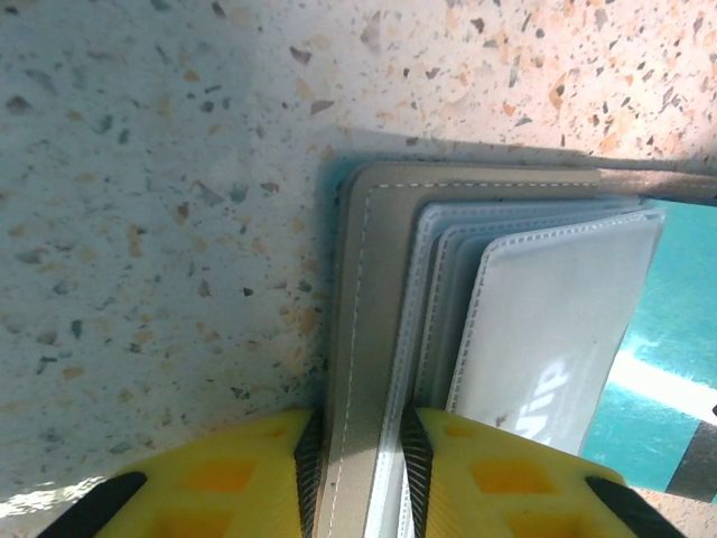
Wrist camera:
(1) Checking: how far is the spot at (281, 226) from my camera right now?
[1] 11.9 cm [2] 4.4 cm [3] 7.2 cm
Solution: [3] 7.2 cm
(2) What's the distance to the spot at (122, 268) from the camera position?
[1] 9.3 cm [2] 6.4 cm [3] 4.5 cm [4] 13.4 cm
Solution: [2] 6.4 cm
(3) Estimate the distance from the camera to the spot at (682, 309).
[1] 22.4 cm [2] 2.3 cm [3] 10.5 cm [4] 4.9 cm
Solution: [3] 10.5 cm
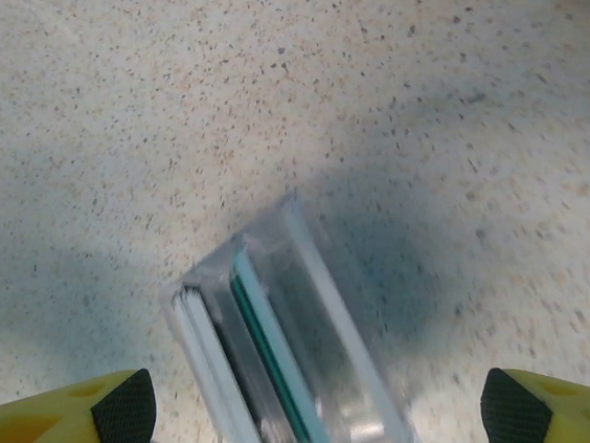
(4) Checking: how far is the spot at (404, 380) from my camera right now?
[1] 10.4 cm [2] 19.4 cm [3] 36.3 cm [4] 5.5 cm
Solution: [2] 19.4 cm
(5) What's the distance to the spot at (54, 172) from the camera position?
[1] 19.4 cm [2] 32.0 cm
Solution: [2] 32.0 cm
(6) Estimate the distance from the camera to the spot at (463, 342).
[1] 18.2 cm [2] 83.3 cm [3] 39.0 cm
Solution: [1] 18.2 cm
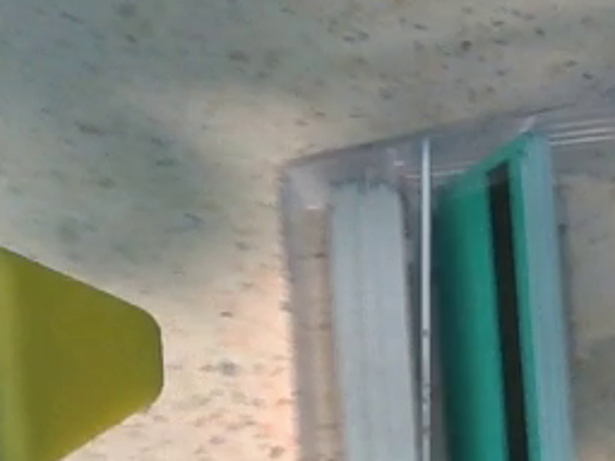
(7) Checking: how far is the spot at (594, 337) from my camera right now?
[1] 34.2 cm [2] 23.4 cm
Solution: [2] 23.4 cm
(8) What's the distance to the spot at (162, 145) from the camera position?
[1] 58.0 cm [2] 30.2 cm
Solution: [2] 30.2 cm
(9) Estimate the distance from the camera to the spot at (544, 205).
[1] 9.3 cm [2] 19.0 cm
Solution: [2] 19.0 cm
